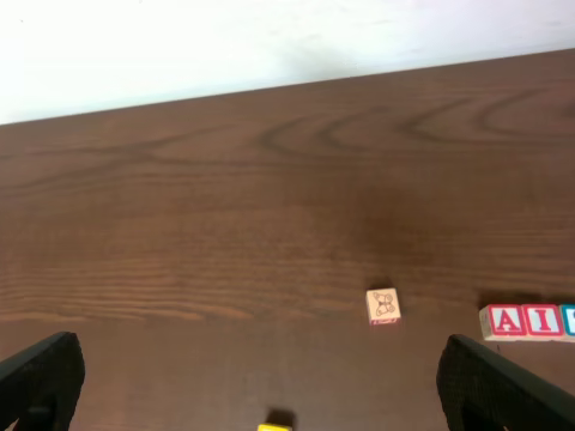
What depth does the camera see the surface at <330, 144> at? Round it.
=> around 54 centimetres
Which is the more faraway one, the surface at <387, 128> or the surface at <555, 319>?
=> the surface at <387, 128>
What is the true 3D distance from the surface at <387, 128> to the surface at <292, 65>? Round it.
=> around 18 centimetres
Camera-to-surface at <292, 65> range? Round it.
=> around 61 centimetres
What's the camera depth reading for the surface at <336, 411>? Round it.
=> around 40 centimetres
